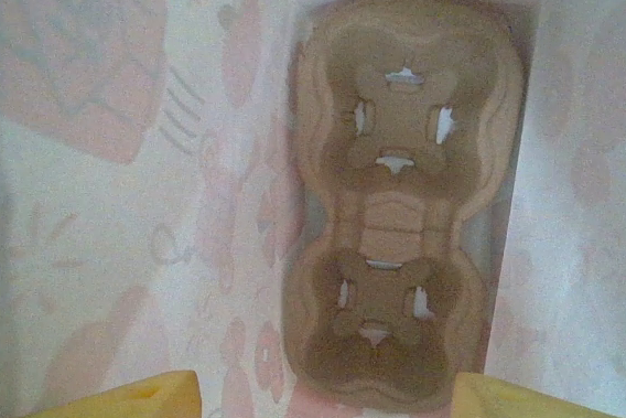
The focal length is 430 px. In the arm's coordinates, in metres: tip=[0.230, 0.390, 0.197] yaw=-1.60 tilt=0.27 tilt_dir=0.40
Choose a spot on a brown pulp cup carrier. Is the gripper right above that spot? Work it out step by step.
Brown pulp cup carrier: at (395, 227)
Spot straight below the gripper: (355, 244)
Offset right in the image: about 0.021 m
Offset up in the image: about 0.010 m
Image right, in the arm's axes = (cos(yaw), sin(yaw)) = (cos(-1.60), sin(-1.60)) = (-0.029, -1.000)
Image up, in the arm's axes = (-sin(yaw), cos(yaw)) = (1.000, -0.029)
Move = offset right * image right + offset up * image up = 0.021 * (-0.029, -1.000) + 0.010 * (1.000, -0.029) = (0.009, -0.021) m
Goal = tip + move = (0.230, 0.390) + (0.009, -0.021) = (0.239, 0.369) m
Distance to move = sqrt(0.009^2 + (-0.021)^2) = 0.023 m
Lined up (within 0.02 m)? 0.023 >= 0.02, so no
